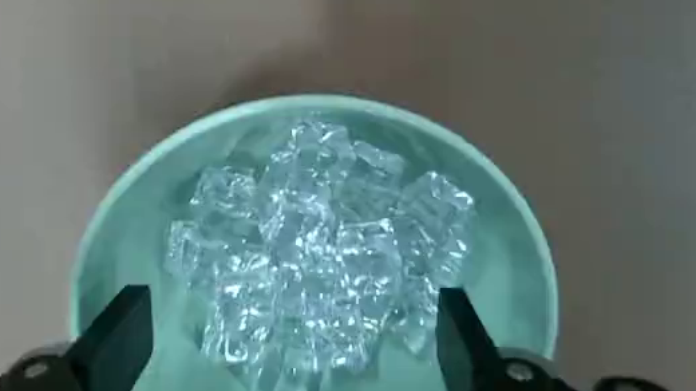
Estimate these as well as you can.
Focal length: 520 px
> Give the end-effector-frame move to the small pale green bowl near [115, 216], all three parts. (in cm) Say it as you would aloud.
Five centimetres to the left, three centimetres up and one centimetre back
